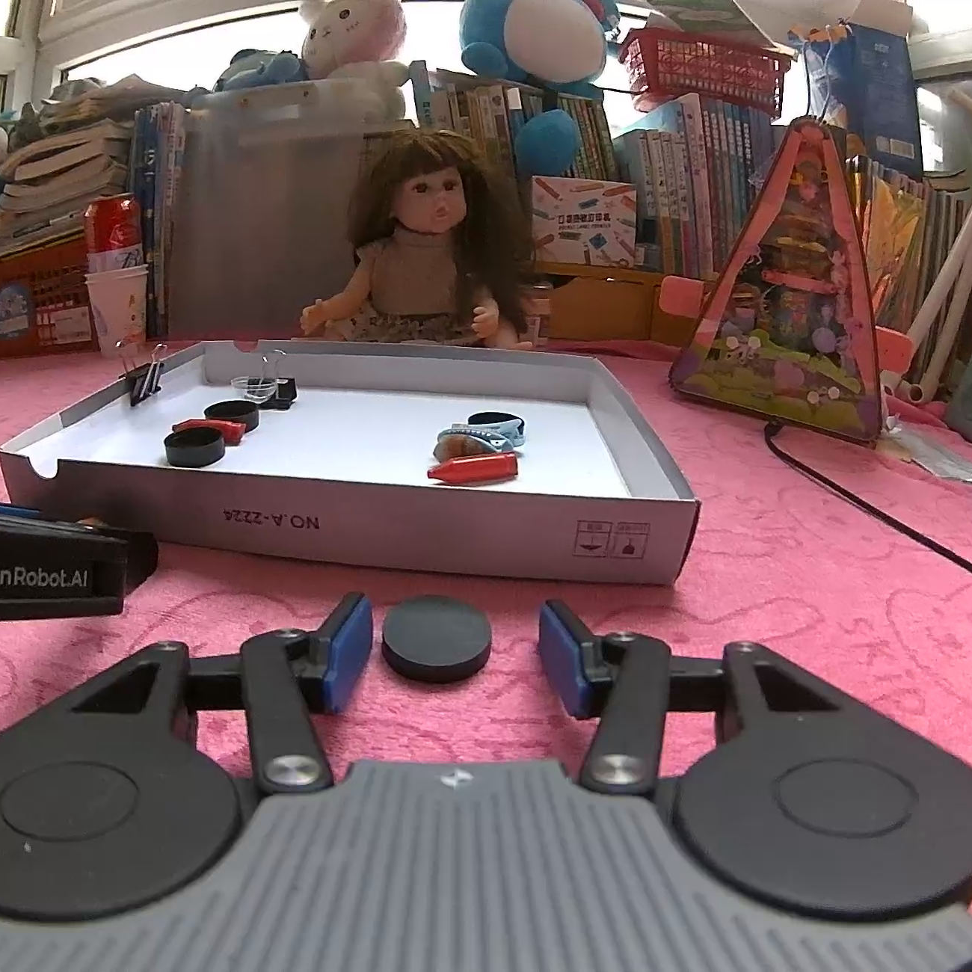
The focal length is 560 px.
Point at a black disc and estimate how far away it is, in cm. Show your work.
Location: (437, 638)
Edge pixels: (381, 634), (491, 645)
Size in pixels = √((491 − 381)² + (645 − 634)²) = 111 px
Physical size ≈ 3.1 cm
Distance from the camera = focal length × physical size ÷ size in pixels = 560 × 3.1 ÷ 111 = 15.6 cm
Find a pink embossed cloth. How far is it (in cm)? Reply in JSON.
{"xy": [801, 599], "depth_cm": 18.8}
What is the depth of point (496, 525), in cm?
18.9
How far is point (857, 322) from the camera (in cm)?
33.6
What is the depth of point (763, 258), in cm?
36.3
